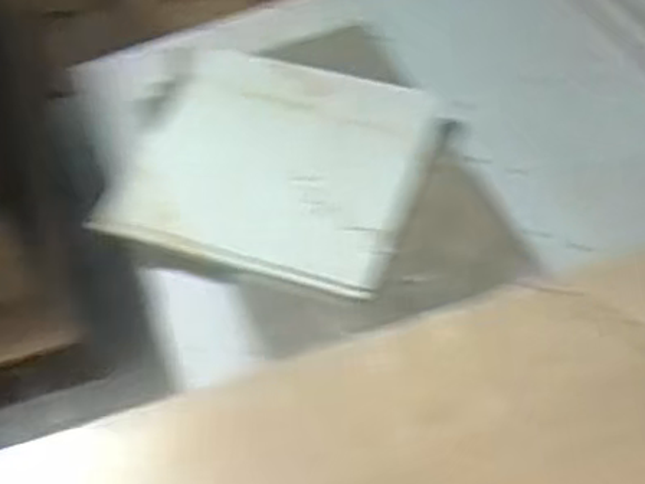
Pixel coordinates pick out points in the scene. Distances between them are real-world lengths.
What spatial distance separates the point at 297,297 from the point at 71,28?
4.683 feet

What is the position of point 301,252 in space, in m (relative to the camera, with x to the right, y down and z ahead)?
(-0.031, 0.016, 1.301)

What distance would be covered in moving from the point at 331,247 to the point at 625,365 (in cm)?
71.4

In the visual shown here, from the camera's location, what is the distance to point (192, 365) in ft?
4.662

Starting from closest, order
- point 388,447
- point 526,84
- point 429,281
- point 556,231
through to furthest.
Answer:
point 388,447 < point 429,281 < point 556,231 < point 526,84

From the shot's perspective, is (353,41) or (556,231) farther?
(353,41)

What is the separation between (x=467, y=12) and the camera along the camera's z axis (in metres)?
1.656

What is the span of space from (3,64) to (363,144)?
0.817 meters

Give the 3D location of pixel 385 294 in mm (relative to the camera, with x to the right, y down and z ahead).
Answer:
(89, 75, 1262)

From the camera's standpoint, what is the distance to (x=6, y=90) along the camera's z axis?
5.793ft

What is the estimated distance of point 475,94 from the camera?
5.331 ft

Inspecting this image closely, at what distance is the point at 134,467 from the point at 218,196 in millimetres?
786

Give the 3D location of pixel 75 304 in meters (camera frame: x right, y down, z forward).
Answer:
(-0.473, 0.120, 1.681)

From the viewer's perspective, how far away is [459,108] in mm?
1627

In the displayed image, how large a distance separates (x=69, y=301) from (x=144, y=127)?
40.6 centimetres

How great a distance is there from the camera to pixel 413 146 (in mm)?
1434

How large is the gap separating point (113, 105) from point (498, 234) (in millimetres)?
717

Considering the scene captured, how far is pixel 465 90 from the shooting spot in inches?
64.09

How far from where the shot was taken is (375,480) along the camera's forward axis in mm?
594

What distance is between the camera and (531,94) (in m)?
1.595

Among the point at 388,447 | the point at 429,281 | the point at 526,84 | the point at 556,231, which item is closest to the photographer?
the point at 388,447

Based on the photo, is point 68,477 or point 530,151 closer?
point 68,477

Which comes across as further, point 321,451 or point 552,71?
point 552,71
